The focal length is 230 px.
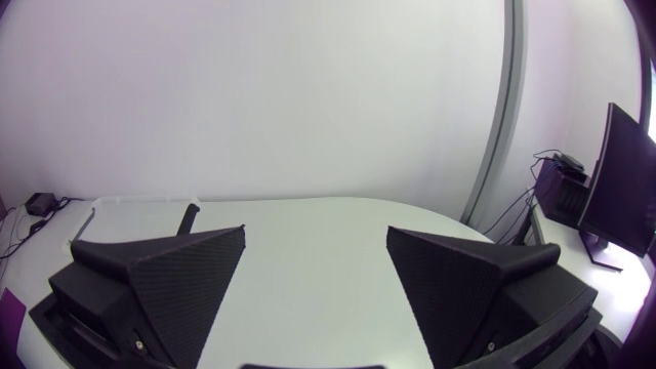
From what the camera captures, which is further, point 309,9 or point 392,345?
point 309,9

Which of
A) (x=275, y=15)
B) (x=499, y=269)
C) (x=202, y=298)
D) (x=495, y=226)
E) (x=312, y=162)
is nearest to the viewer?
(x=499, y=269)

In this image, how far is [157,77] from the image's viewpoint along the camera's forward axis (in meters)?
0.472

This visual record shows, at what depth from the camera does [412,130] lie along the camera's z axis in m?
0.683

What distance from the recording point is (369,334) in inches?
13.30

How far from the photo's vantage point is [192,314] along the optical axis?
0.063 meters

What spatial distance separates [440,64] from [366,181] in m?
0.452

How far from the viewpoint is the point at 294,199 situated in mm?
717

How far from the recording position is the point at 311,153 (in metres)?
0.663

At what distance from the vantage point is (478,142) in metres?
0.759

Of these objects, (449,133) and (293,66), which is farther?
(449,133)

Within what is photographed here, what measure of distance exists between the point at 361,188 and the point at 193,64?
623 mm

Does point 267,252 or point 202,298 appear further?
point 267,252

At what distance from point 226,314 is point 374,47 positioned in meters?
0.705

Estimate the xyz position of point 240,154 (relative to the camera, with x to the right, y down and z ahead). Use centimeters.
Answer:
(-21.9, -5.2, 62.6)

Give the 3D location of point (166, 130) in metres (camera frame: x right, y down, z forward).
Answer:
(-0.427, -0.118, 0.548)

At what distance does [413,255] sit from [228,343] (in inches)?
15.35

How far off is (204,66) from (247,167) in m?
0.310

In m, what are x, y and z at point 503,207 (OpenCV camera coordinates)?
(1.045, 0.197, 1.002)

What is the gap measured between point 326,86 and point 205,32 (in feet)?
1.138

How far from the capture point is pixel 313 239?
0.564 m

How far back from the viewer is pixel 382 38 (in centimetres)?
53.2

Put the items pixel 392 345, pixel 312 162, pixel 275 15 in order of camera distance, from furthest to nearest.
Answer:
pixel 312 162 > pixel 275 15 > pixel 392 345
